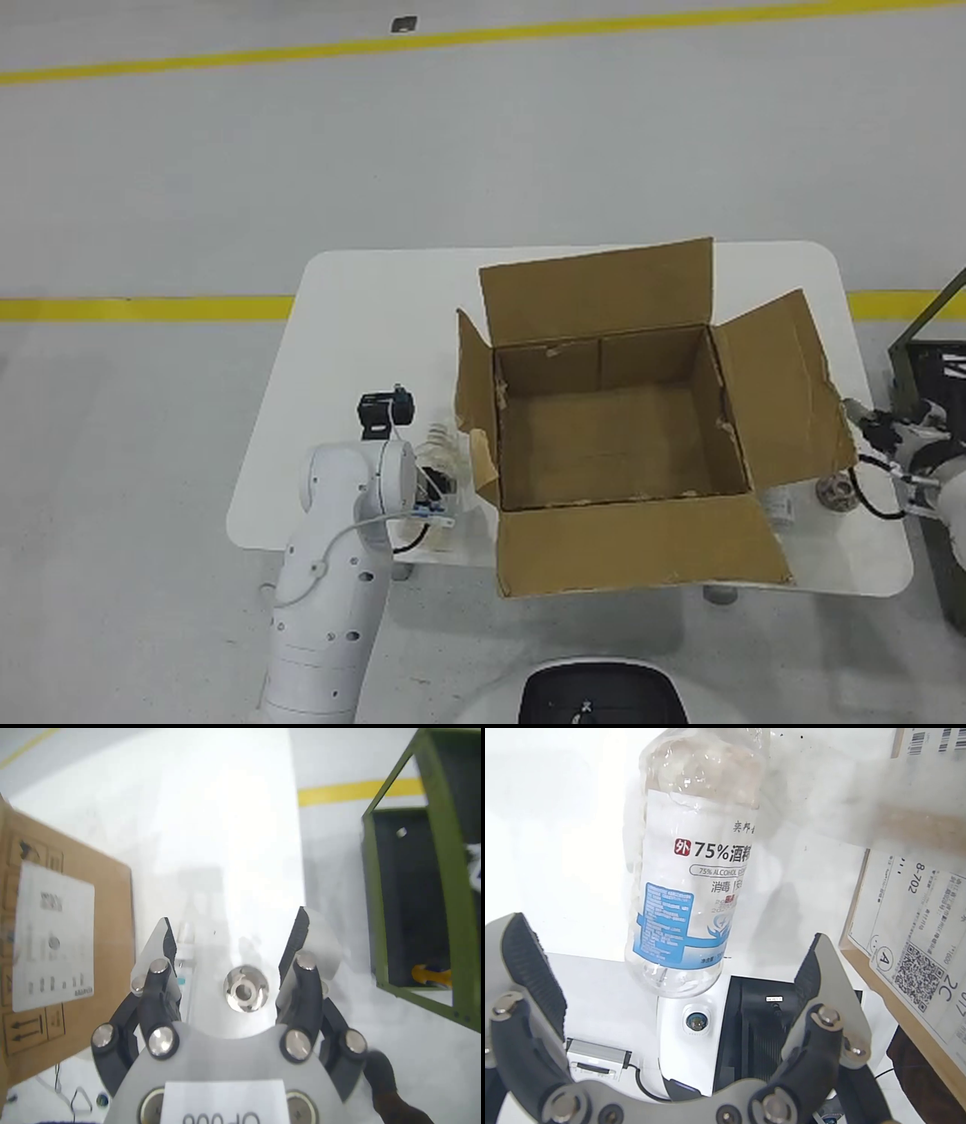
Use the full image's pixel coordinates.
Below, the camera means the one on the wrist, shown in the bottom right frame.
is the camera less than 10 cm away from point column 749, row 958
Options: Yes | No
No

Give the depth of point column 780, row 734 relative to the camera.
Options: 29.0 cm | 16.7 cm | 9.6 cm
16.7 cm

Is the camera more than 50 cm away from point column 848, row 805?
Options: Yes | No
No

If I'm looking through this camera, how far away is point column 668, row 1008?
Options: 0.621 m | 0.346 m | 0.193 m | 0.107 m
0.621 m

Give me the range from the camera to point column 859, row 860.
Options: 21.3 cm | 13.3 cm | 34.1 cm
21.3 cm

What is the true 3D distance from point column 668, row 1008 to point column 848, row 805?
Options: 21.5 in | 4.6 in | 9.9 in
21.5 in

